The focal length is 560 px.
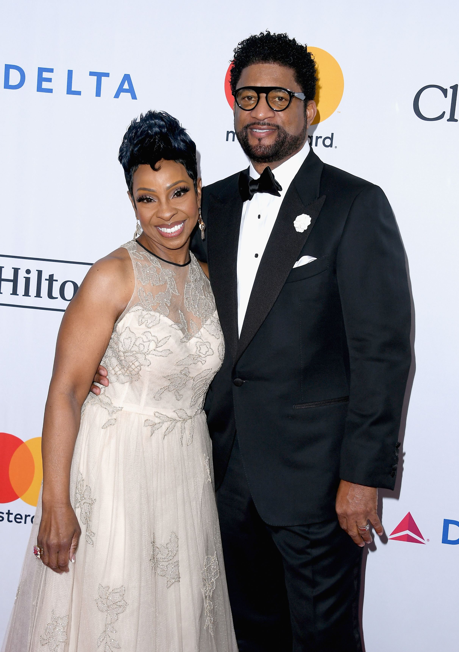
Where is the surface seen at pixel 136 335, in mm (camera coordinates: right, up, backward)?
(-268, -28, -1606)

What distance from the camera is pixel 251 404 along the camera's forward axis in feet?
5.74

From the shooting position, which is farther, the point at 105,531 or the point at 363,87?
the point at 363,87

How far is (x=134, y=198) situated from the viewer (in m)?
1.69

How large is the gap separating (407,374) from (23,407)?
1721mm

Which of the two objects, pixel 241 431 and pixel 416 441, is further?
pixel 416 441

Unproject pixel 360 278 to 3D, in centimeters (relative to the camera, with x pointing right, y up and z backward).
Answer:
(38, 14, -160)

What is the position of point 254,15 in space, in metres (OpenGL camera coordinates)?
(0.10, 1.21, -2.17)

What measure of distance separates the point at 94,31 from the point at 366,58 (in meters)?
1.10

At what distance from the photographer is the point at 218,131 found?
89.5 inches

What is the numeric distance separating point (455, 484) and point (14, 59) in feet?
8.32

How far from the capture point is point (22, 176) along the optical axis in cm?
237

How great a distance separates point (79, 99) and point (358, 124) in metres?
1.14

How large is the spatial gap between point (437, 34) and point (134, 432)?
5.99 ft

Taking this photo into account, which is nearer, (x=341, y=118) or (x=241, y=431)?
(x=241, y=431)

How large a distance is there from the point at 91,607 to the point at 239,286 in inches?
41.0

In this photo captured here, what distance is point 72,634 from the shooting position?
1.61 metres

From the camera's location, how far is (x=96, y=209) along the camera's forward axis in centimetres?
237

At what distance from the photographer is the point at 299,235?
1.67 meters

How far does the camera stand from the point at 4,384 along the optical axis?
98.7 inches

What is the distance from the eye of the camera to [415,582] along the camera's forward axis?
7.88 ft
